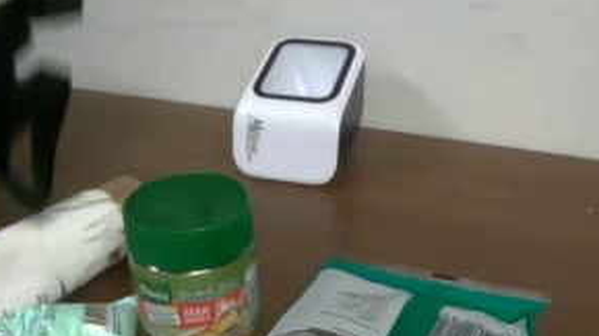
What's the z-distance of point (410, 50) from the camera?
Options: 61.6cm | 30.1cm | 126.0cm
61.6cm
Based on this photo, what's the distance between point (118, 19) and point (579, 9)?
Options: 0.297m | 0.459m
0.459m
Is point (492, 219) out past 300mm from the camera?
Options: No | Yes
Yes
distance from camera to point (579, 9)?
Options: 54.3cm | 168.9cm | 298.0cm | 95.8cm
54.3cm
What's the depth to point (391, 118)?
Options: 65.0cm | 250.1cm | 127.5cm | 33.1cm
65.0cm
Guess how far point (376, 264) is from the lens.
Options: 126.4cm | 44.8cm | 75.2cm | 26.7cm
44.8cm
